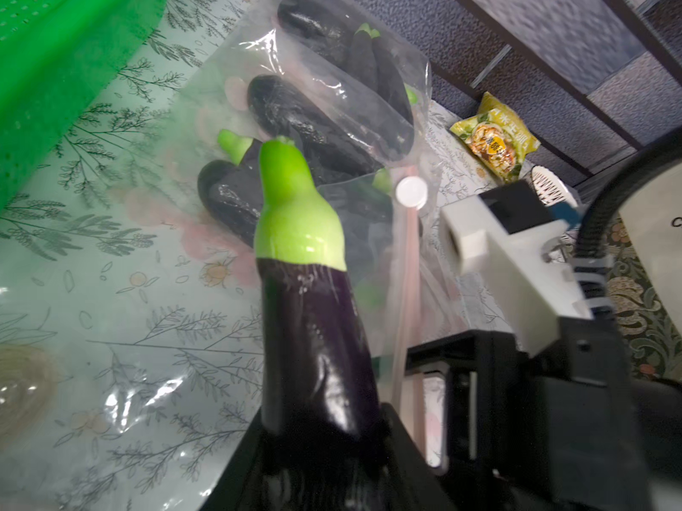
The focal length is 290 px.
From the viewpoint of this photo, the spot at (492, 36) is 0.449 m away.
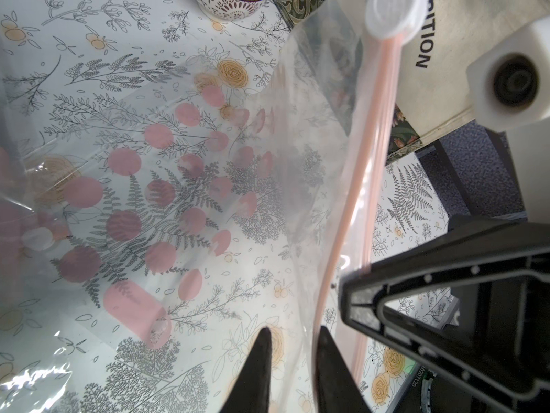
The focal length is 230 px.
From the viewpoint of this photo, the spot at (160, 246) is 0.222 m away.
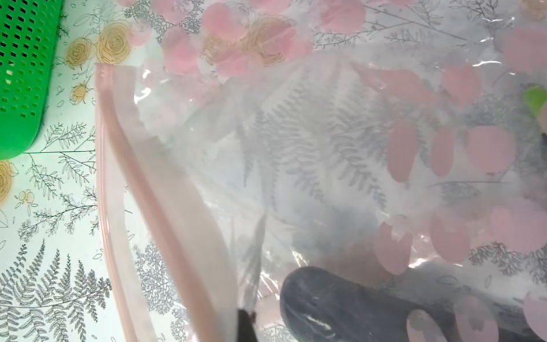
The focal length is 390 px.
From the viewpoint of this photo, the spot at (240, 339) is 0.088 m away.
